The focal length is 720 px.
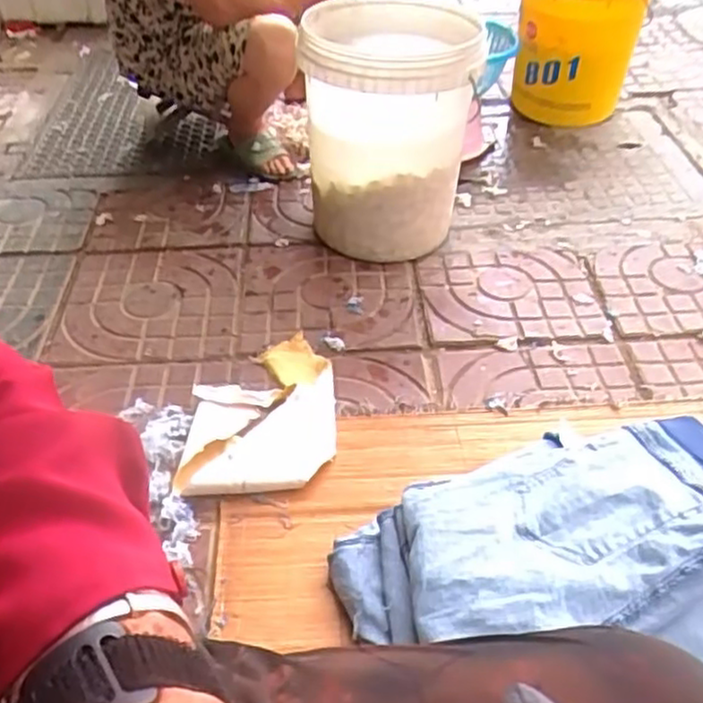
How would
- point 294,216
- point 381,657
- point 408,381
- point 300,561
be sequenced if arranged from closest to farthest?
point 381,657
point 300,561
point 408,381
point 294,216

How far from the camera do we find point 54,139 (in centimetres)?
156.7

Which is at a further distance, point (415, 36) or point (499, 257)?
point (499, 257)

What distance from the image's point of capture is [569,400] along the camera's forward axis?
1.048 meters

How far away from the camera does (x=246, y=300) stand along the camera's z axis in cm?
121.7

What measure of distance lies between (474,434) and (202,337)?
463 millimetres

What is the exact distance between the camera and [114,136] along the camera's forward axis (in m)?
1.526

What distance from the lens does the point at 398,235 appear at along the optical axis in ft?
4.168

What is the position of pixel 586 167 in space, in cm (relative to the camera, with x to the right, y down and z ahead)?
(49.9, -39.2, 152.8)

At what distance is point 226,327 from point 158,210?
35.9cm

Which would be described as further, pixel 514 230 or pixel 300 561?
pixel 514 230

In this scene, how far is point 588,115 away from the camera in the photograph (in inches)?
65.44

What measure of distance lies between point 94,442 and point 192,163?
1.305 metres

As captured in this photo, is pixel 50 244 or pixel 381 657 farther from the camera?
pixel 50 244

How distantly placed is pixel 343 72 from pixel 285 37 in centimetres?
12.1

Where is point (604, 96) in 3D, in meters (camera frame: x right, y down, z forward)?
(0.580, -0.584, 1.648)

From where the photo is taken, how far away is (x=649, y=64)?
1.870 meters

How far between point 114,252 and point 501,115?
0.973 m

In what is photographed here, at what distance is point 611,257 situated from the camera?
1286mm

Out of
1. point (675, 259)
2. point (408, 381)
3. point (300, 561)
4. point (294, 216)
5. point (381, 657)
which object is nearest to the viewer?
point (381, 657)

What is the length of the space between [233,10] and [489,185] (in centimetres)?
64.9

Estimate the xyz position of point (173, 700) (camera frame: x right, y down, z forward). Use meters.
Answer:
(-0.050, 0.099, 0.201)

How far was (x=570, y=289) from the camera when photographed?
1.238 meters
